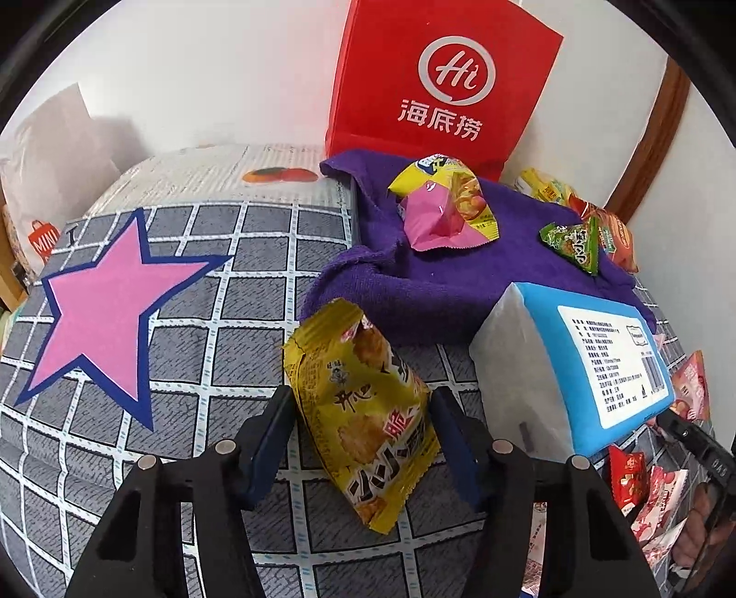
Prompt: Next: depth of the spot at <385, 152> minus depth of the spot at <441, 230>.
Response: The range offset of the spot at <385, 152> beyond the spot at <441, 230> is 8.2 centimetres.

Prompt: Distance of the spot at <540, 132> from the lens?
Response: From the lens, the spot at <540, 132> is about 34.6 centimetres away.

Prompt: How far back from the lens is the spot at <279, 531>?
Response: Looking through the camera, the spot at <279, 531> is about 8.5 centimetres away.

Prompt: Please tell me the depth of the spot at <522, 468> as seen from the camera.
Response: Looking through the camera, the spot at <522, 468> is about 6.0 centimetres away.

Prompt: Give the 3D distance separating the spot at <393, 380> and the spot at <441, 230>.
Response: The distance separating the spot at <393, 380> and the spot at <441, 230> is roughly 14.2 centimetres.

